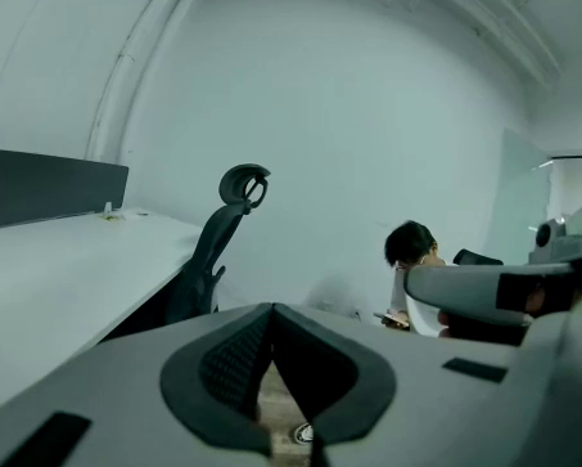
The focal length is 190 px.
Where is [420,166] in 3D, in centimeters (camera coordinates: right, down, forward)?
(97.1, -46.9, 126.0)

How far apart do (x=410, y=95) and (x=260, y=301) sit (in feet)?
6.14

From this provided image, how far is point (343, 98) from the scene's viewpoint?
3.581 feet

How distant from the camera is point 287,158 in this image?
1.14m

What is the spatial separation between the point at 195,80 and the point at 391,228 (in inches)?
64.93

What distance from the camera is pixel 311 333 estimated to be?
0.09m

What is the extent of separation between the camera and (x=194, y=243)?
822mm

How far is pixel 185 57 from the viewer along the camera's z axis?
0.84 m

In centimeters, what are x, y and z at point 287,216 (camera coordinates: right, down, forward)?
(-2.4, -10.5, 122.0)

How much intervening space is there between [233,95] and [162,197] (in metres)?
0.78

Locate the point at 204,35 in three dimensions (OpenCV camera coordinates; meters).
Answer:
(-0.549, -1.303, 0.822)

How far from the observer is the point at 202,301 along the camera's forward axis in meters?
0.76

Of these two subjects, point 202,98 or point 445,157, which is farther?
point 445,157

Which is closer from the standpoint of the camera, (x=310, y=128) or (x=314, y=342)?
(x=314, y=342)

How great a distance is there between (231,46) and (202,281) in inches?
55.89

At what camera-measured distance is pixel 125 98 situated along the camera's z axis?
0.67m

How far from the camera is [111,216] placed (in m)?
0.72

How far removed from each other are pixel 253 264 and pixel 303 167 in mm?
700

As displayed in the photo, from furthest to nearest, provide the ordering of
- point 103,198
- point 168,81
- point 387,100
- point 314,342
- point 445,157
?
point 445,157, point 387,100, point 168,81, point 103,198, point 314,342

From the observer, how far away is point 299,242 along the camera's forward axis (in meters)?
1.27

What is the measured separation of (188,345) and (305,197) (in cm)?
118.2

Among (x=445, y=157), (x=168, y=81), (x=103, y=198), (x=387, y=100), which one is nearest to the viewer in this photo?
(x=103, y=198)

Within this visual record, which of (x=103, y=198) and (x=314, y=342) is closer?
(x=314, y=342)
